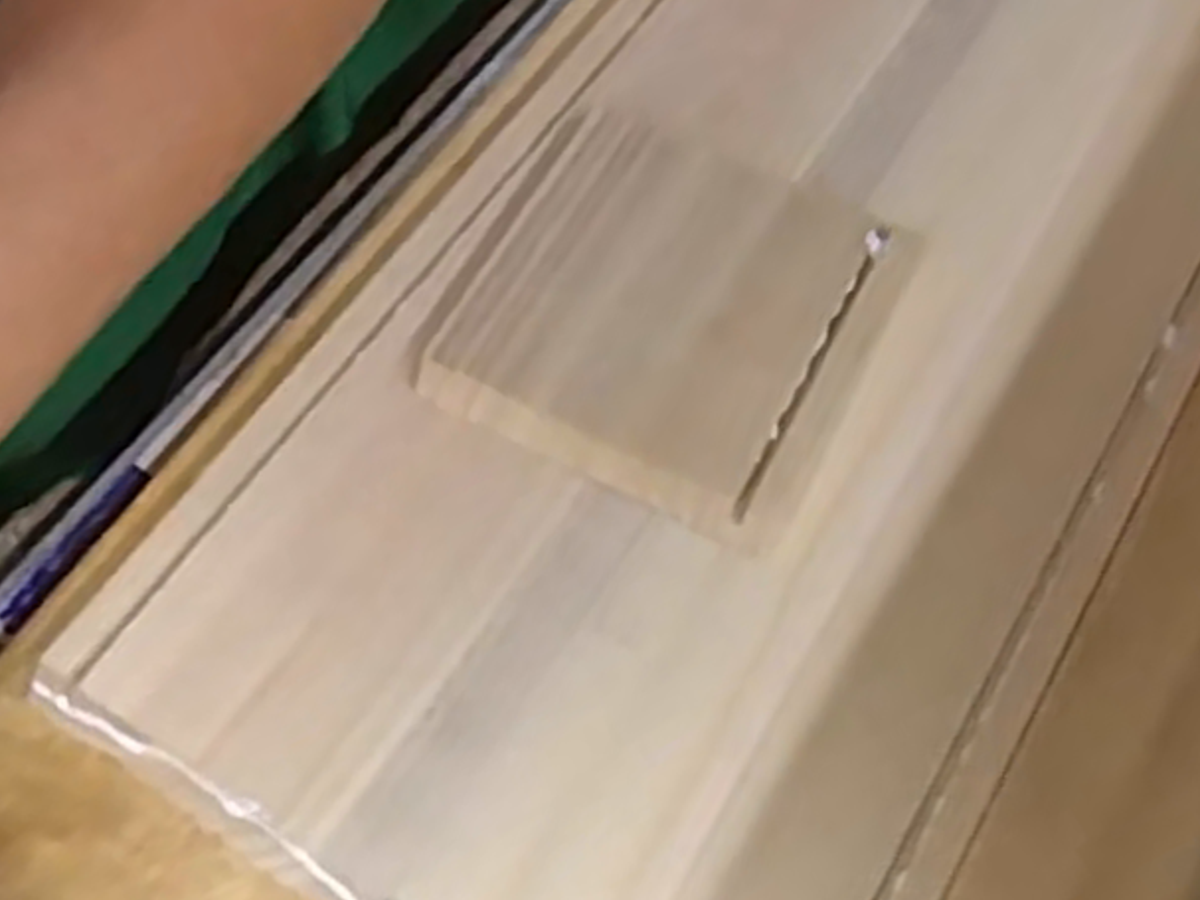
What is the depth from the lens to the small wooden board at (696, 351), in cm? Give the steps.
Edge pixels: (472, 245), (838, 418)
Actual size across the line of sight: about 10.1 cm
Size in the image = sqrt((838 - 472)^2 + (418 - 245)^2) = 405 px
Focal length: about 1350 px
Depth = focal length * actual size / size in the image = 1350 * 10.1 / 405 = 33.7 cm
